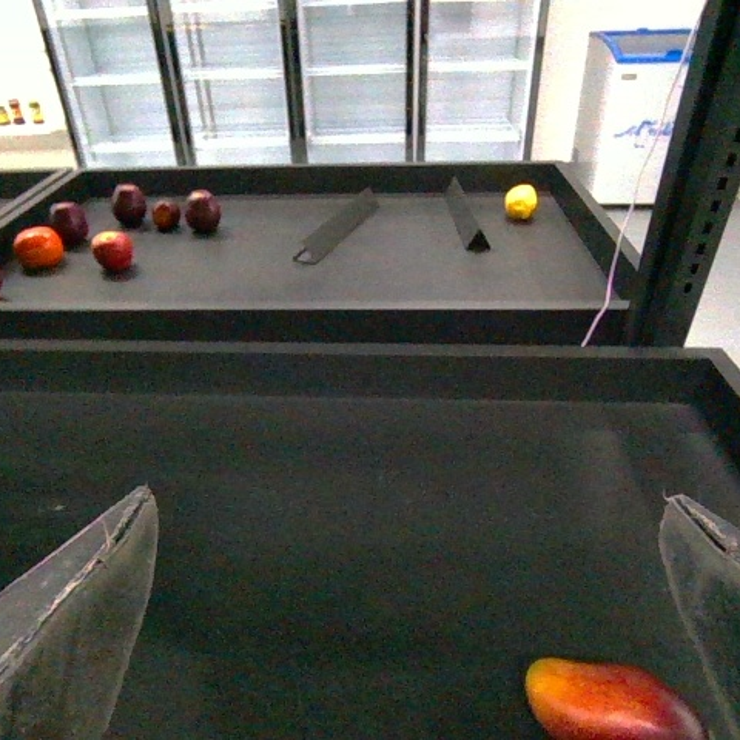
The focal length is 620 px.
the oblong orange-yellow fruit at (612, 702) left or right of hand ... right
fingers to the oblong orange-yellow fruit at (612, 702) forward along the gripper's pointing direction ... 0.179 m
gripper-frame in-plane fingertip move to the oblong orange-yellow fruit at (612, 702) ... right by 0.169 m; down by 0.339 m
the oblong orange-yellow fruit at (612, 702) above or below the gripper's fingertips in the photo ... below
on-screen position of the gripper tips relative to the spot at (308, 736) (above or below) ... above
